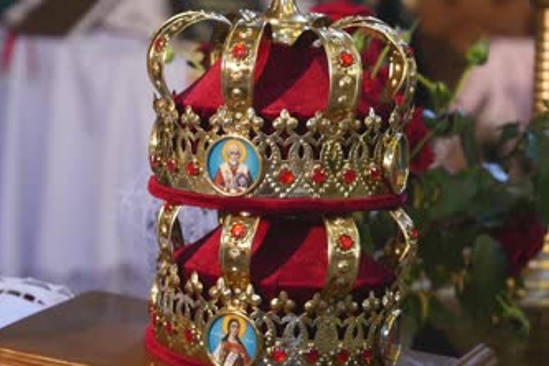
Input: What's the depth to the crown's lower tier at (281, 297)?
A: 1.19 meters B: 1.66 meters C: 0.85 meters
Output: B
